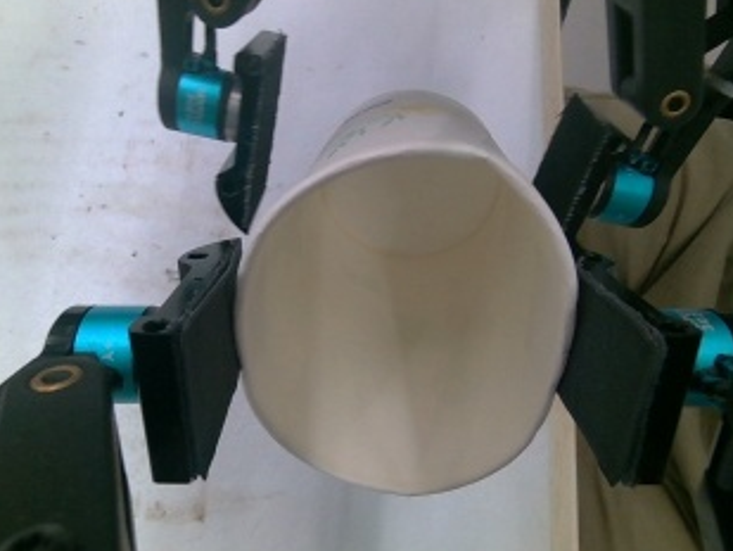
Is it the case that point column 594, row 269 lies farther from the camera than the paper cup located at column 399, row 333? No
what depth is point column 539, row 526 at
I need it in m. 0.208
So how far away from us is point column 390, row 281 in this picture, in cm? 14.2
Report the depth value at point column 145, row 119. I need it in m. 0.236
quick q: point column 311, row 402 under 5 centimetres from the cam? No
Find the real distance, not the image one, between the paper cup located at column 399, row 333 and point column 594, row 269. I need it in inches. 2.0
